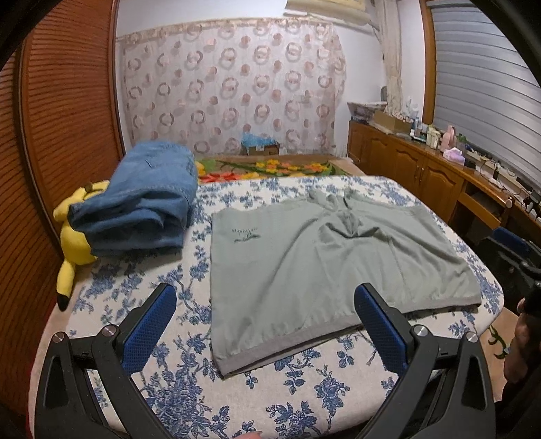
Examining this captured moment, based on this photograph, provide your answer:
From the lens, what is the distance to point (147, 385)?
0.397ft

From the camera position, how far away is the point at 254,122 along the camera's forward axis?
1.91 m

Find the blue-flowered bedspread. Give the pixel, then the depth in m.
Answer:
(201, 392), 0.128 m

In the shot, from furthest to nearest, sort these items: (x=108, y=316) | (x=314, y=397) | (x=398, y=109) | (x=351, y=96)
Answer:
1. (x=351, y=96)
2. (x=398, y=109)
3. (x=108, y=316)
4. (x=314, y=397)

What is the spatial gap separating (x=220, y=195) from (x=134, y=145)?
6.546 feet

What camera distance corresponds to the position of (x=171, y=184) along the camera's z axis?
10.38 inches

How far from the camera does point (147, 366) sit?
5.41 inches

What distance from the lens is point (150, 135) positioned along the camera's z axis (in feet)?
5.77

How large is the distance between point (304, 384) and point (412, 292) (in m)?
0.17

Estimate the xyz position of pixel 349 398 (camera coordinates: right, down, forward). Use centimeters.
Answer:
(6.9, 14.9, 12.3)

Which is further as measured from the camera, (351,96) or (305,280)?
(351,96)

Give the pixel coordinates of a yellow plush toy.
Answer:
(74,243)

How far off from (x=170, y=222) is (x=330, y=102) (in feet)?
7.13

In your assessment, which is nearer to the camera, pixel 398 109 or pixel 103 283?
pixel 103 283

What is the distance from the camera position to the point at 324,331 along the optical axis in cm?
17.7

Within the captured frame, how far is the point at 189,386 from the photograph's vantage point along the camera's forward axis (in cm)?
13.1

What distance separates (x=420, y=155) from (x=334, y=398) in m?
1.62

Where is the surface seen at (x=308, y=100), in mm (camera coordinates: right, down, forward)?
(386, -1188, 1867)

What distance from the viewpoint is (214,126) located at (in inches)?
73.31
